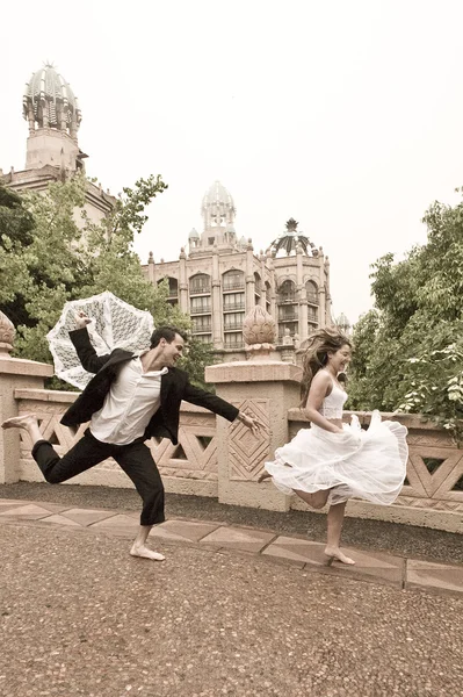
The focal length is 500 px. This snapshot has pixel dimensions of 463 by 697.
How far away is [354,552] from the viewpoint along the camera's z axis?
3990mm

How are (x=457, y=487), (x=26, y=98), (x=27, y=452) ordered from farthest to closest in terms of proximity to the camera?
(x=26, y=98) → (x=27, y=452) → (x=457, y=487)

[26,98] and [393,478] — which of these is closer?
[393,478]

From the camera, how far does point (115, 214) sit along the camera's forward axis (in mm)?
18797

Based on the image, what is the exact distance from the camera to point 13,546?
12.5 ft

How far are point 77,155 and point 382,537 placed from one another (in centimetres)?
5625

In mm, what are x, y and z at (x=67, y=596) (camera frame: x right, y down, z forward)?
(-972, 1471, 2957)

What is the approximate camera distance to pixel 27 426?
411 centimetres

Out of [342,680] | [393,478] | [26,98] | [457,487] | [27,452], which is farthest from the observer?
[26,98]

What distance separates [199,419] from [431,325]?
6047 mm

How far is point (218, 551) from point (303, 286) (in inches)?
2889

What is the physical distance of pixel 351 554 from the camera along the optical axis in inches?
154

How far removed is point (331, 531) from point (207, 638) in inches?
58.9

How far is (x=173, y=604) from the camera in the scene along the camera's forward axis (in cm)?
288

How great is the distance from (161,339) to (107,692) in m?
2.15

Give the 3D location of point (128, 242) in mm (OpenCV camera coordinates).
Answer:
(-3808, -3915, 18359)

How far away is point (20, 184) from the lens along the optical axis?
44.5m

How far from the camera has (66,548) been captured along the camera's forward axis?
3.77 metres

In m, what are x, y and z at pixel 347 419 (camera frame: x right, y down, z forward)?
(1.15, 0.71, 4.94)

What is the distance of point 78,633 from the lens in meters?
2.53

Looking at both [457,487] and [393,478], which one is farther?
[457,487]

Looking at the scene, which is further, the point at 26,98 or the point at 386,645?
the point at 26,98

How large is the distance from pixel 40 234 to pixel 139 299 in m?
4.02
